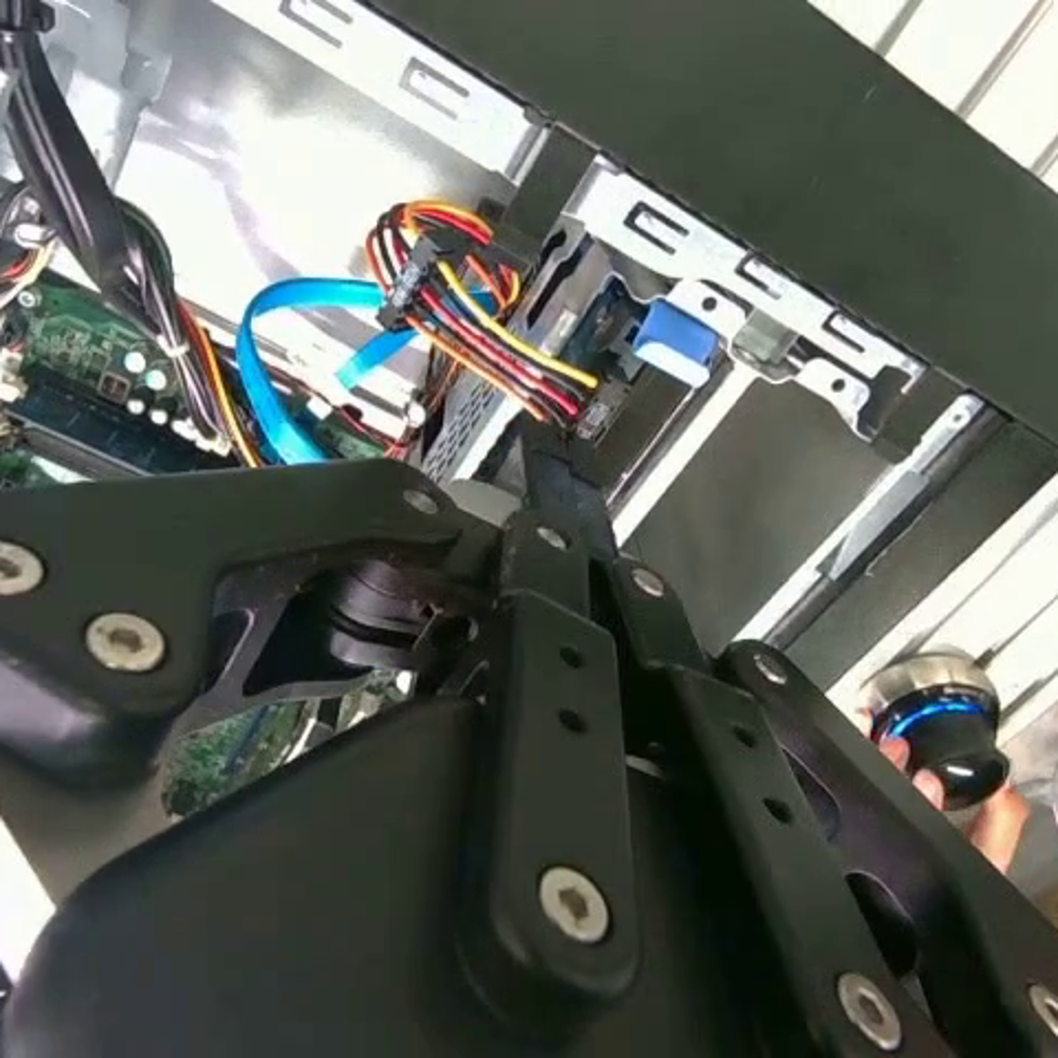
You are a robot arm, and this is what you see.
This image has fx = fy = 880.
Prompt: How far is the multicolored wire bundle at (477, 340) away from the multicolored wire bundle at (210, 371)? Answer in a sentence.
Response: The direct distance between the multicolored wire bundle at (477, 340) and the multicolored wire bundle at (210, 371) works out to 12.7 cm.

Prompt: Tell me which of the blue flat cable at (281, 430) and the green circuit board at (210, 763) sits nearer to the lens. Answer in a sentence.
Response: Depth-wise, of the blue flat cable at (281, 430) and the green circuit board at (210, 763), the nearer is the blue flat cable.

